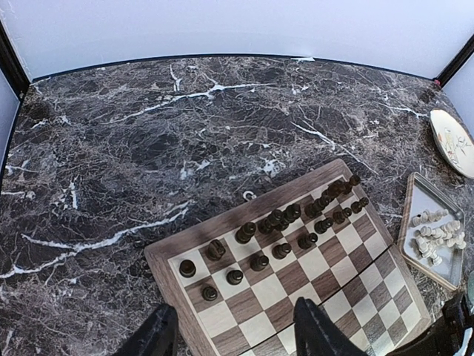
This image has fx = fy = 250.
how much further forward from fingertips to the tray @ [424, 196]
Close to 26.6 cm.
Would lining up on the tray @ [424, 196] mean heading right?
yes
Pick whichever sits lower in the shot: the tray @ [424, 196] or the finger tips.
In the shot, the finger tips appear lower than the tray @ [424, 196].
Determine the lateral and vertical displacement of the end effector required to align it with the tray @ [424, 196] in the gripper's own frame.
The gripper should go 35.0 cm right and 9.2 cm down.
